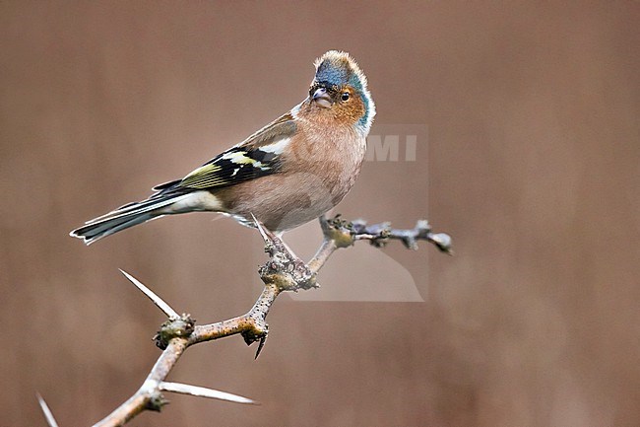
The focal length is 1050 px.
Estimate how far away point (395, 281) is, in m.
0.561
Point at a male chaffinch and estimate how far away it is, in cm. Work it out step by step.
Pixel: (272, 163)
Edge pixels: (86, 243), (372, 109)
Span in the image = √((372 − 86)² + (243 − 109)²) = 316 px
True span ≈ 14.0 cm
Distance = focal length × true span ÷ span in the image = 1050 × 14.0 ÷ 316 = 46.5 cm
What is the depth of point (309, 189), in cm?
46.3
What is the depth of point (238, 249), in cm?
59.4
